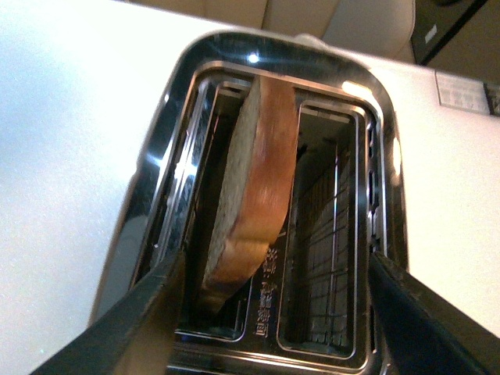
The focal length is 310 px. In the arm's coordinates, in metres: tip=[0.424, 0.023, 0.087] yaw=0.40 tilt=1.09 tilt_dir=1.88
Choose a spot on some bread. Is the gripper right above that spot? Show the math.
Bread: at (254, 187)
Spot straight below the gripper: (245, 299)
Offset right in the picture ≈ -0.004 m
Offset up in the picture ≈ 0.033 m
Picture right, in the arm's axes = (cos(yaw), sin(yaw)) = (cos(0.40), sin(0.40)) = (0.921, 0.389)
Picture up, in the arm's axes = (-sin(yaw), cos(yaw)) = (-0.389, 0.921)
Move = offset right * picture right + offset up * picture up = -0.004 * (0.921, 0.389) + 0.033 * (-0.389, 0.921) = (-0.017, 0.029) m
New position = tip + move = (0.424, 0.023) + (-0.017, 0.029) = (0.407, 0.052) m
Distance to move = sqrt((-0.017)^2 + 0.029^2) = 0.034 m
Lined up (within 0.02 m)? 0.034 >= 0.02, so no
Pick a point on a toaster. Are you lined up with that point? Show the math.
Toaster: at (195, 70)
Spot straight below the gripper: (245, 299)
Offset right in the picture ≈ -0.037 m
Offset up in the picture ≈ 0.133 m
Picture right, in the arm's axes = (cos(yaw), sin(yaw)) = (cos(0.40), sin(0.40)) = (0.921, 0.389)
Picture up, in the arm's axes = (-sin(yaw), cos(yaw)) = (-0.389, 0.921)
Move = offset right * picture right + offset up * picture up = -0.037 * (0.921, 0.389) + 0.133 * (-0.389, 0.921) = (-0.086, 0.108) m
New position = tip + move = (0.424, 0.023) + (-0.086, 0.108) = (0.338, 0.131) m
Distance to move = sqrt((-0.086)^2 + 0.108^2) = 0.138 m
Lined up (within 0.02 m)? 0.138 >= 0.02, so no
